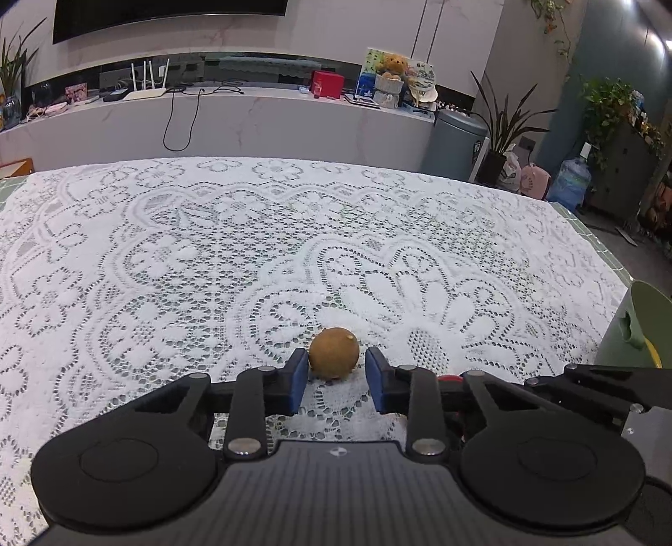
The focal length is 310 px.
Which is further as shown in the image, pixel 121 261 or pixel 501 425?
pixel 121 261

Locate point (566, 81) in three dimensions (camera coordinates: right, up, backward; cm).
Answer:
(166.5, 144.9, -146.3)

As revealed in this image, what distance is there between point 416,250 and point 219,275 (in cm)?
17.1

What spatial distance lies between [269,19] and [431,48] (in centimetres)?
87.9

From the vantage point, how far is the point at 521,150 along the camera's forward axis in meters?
1.89

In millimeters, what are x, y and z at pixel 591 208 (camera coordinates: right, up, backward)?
(2177, 616, -1985)

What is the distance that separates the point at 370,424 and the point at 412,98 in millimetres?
1708

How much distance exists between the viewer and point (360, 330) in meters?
0.20

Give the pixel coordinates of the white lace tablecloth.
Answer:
[209, 261]

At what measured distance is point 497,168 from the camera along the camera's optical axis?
166.8 cm

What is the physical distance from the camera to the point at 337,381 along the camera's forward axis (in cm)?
16.7

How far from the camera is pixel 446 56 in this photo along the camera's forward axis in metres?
1.36

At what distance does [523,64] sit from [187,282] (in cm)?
225.0

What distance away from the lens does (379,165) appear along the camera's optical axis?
1.50 metres

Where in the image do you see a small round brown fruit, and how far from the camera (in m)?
[333, 355], 0.157 m

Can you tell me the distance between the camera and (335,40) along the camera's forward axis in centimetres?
122.4

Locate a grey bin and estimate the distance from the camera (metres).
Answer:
(455,142), 1.257 metres

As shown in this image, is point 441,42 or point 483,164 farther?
point 483,164

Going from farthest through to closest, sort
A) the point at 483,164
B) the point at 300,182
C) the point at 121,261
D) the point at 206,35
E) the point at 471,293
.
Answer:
the point at 483,164 > the point at 206,35 > the point at 300,182 > the point at 471,293 > the point at 121,261

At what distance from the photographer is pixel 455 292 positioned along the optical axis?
245 millimetres
